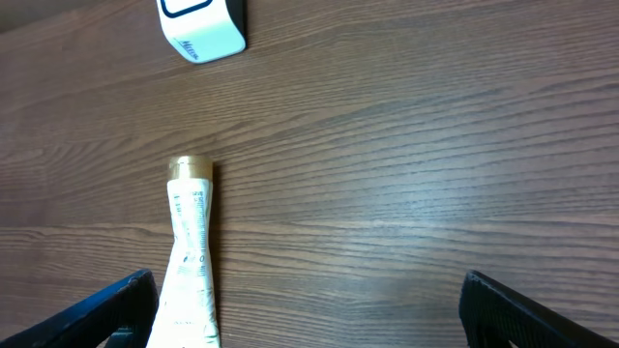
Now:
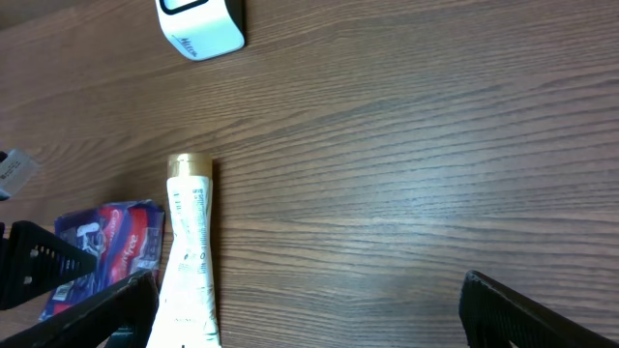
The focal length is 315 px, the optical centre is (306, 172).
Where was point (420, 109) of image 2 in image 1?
[420, 112]
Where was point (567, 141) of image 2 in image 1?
[567, 145]
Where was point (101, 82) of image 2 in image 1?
[102, 85]
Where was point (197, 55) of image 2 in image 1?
[198, 58]
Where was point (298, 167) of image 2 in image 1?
[299, 170]
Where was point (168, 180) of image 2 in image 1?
[169, 182]
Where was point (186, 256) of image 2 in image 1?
[185, 259]
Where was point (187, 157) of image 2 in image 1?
[187, 159]
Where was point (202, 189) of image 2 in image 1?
[202, 192]
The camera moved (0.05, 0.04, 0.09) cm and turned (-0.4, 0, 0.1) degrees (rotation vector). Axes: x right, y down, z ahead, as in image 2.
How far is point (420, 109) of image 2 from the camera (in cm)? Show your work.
Same point in image 1: (420, 112)
Lens distortion: small
Corrected for the turn = (420, 112) rotated by (0.4, 0, -0.1) degrees = (420, 110)
Shift in y = 110 − 109 = 1 px, too small to triangulate
Depth ≈ 30.7 cm
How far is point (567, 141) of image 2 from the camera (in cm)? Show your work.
Same point in image 1: (567, 145)
Lens distortion: small
Corrected for the turn = (567, 145) rotated by (0.4, 0, -0.1) degrees = (567, 142)
Shift in y = 142 − 141 = 1 px, too small to triangulate
Depth ≈ 26.2 cm
